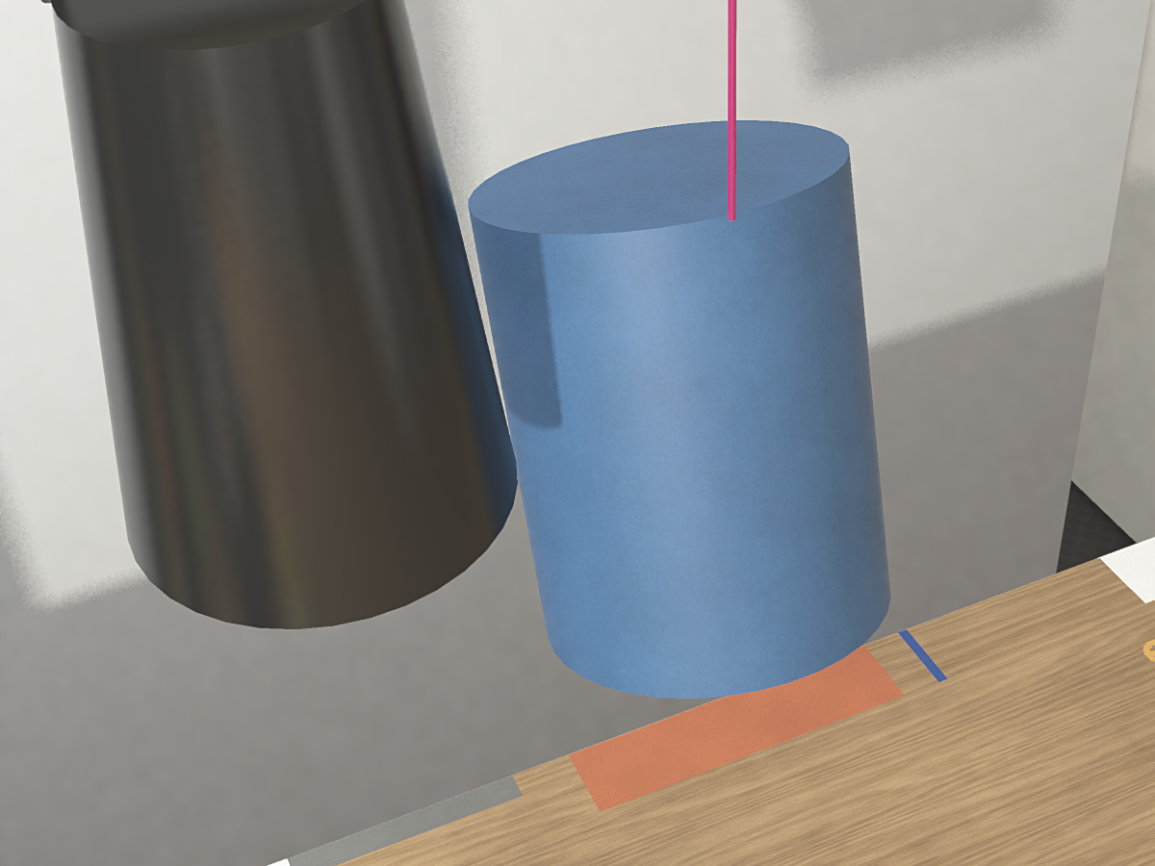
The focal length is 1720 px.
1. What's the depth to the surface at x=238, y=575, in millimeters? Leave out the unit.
290
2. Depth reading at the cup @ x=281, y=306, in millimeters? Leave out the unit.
261
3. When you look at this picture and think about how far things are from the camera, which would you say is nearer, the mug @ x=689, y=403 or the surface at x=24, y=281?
mug @ x=689, y=403
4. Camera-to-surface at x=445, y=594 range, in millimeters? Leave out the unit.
1010
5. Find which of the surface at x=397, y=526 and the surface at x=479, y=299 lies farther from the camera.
surface at x=479, y=299
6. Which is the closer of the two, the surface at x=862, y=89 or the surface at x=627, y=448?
surface at x=627, y=448
